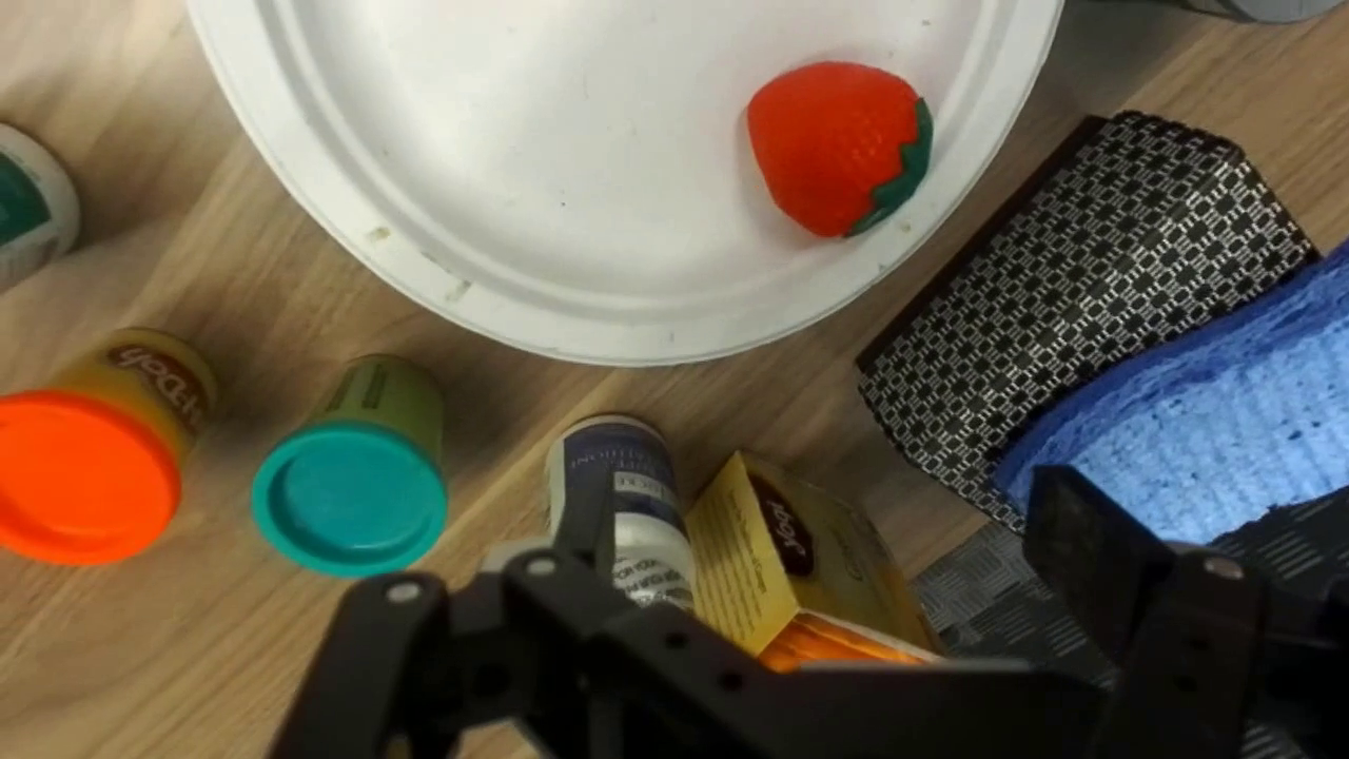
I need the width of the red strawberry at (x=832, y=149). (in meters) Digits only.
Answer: 0.047
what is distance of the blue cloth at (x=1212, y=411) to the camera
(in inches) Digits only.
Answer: 7.9
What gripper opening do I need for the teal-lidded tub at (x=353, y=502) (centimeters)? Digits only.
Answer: 6.3
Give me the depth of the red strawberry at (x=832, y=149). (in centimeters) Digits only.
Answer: 20.6
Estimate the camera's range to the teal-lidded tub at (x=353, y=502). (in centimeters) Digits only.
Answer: 21.6
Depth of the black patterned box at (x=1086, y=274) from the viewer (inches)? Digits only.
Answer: 8.2
